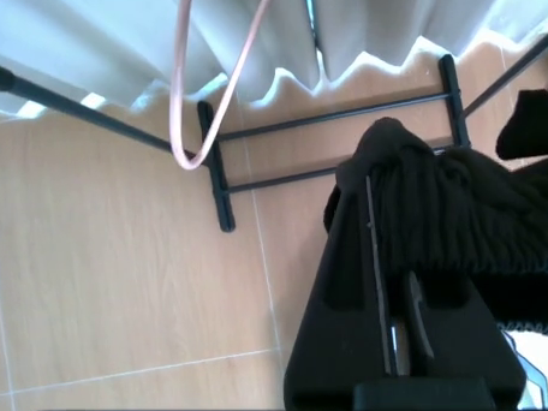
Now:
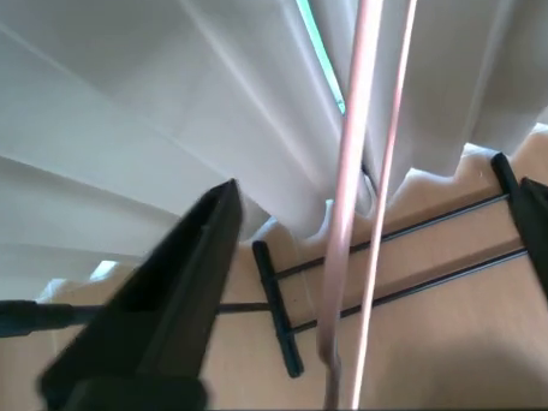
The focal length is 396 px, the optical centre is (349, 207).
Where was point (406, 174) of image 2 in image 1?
[357, 56]
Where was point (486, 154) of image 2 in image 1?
[436, 53]
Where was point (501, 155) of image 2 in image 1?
[449, 56]
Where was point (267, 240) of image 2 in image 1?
[212, 103]
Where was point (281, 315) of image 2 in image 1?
[219, 174]
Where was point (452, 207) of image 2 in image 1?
[395, 98]
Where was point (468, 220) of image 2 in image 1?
[407, 112]
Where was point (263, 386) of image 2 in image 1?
[196, 236]
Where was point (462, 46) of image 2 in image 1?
out of view
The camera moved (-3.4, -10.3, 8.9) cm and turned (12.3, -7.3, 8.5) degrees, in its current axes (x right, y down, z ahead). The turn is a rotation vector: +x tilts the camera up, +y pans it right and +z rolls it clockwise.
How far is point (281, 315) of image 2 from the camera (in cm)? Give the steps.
Same point in image 1: (219, 174)
Lens distortion: small
With the camera's turn undone = (219, 174) rotated by (-12.3, 7.3, -8.5) degrees = (275, 274)
Shift in y = 274 − 315 = -41 px
Pixels from centre = 274 − 207 = 67 px
Depth = (focal length × move down − pixels from centre × move ahead) ÷ shift = (396 × (-10.3) − 67 × 8.9) ÷ (-41) = (-4078.8 − 596.3) ÷ (-41) = -4675.1 ÷ (-41) = 114.0 cm
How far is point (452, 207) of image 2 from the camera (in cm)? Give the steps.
Same point in image 1: (395, 98)
Lens distortion: small
With the camera's turn undone = (395, 98) rotated by (-12.3, 7.3, -8.5) degrees = (434, 175)
Shift in y = 175 − 207 = -32 px
Pixels from centre = 175 − 207 = -32 px
Depth = (focal length × move down − pixels from centre × move ahead) ÷ shift = (396 × (-10.3) − (-32) × 8.9) ÷ (-32) = (-4078.8 − (-284.8)) ÷ (-32) = -3794 ÷ (-32) = 118.6 cm
